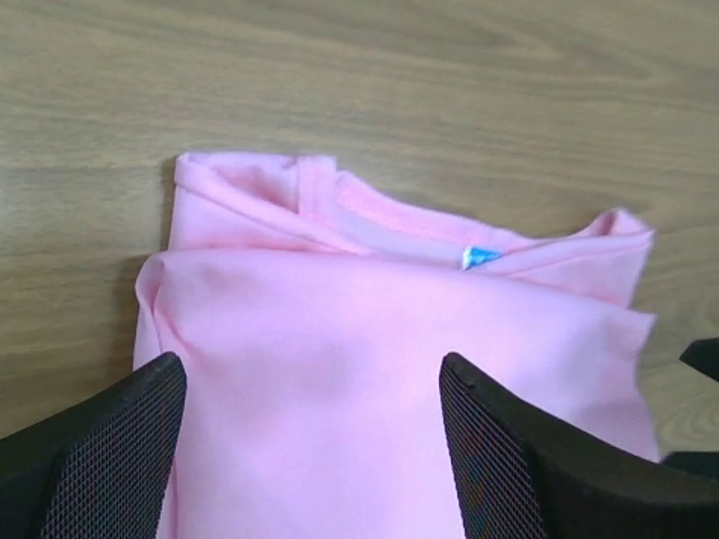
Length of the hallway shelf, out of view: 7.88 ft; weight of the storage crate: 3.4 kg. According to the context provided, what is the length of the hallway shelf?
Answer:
7.88 ft
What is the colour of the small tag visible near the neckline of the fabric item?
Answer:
Blue
What's the camera's distance to the pink shirt at [391, 408], in inches? Leave out the unit.
Answer:
8.6
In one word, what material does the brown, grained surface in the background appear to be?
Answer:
Wood
Find the distance between the point at [684, 203] and the camera. [inches] Leave out the unit.
Answer:
14.2
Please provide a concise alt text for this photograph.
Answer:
A folded pink garment lies on a wood-grain surface between dark gripper fingers.
